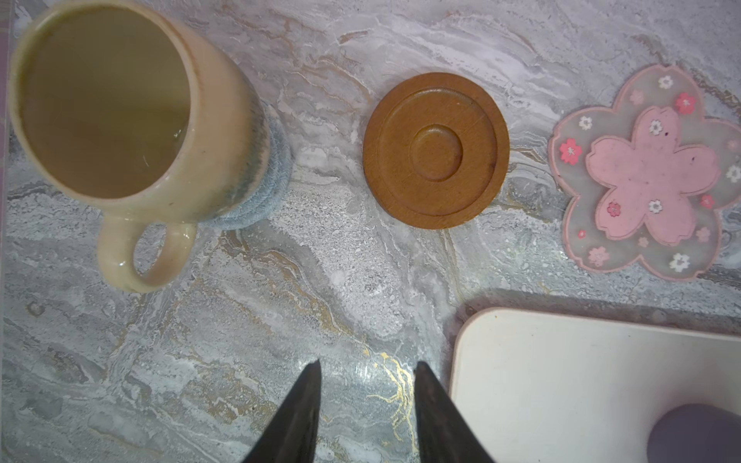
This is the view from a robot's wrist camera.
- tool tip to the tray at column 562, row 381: 20.4 cm.
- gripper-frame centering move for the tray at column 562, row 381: 15.8 cm right, 10.9 cm down.
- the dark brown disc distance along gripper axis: 14.1 cm.
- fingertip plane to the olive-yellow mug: 9.8 cm.
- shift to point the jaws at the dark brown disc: 5.6 cm right, 4.7 cm up.
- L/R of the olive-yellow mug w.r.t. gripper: Left.
